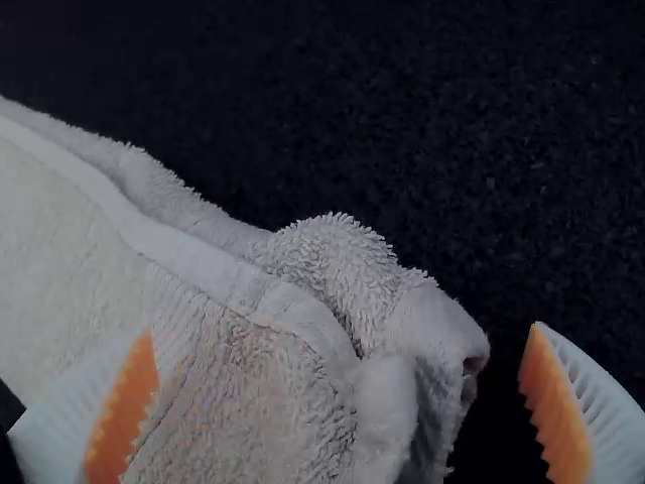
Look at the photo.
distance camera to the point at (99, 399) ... 0.095 m
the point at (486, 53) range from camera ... 0.143 m
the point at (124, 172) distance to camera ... 0.169 m
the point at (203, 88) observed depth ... 0.179 m
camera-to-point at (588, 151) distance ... 0.125 m
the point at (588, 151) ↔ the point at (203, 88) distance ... 0.125 m
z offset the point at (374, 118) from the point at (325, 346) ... 0.027 m
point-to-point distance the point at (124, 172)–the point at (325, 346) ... 0.093 m
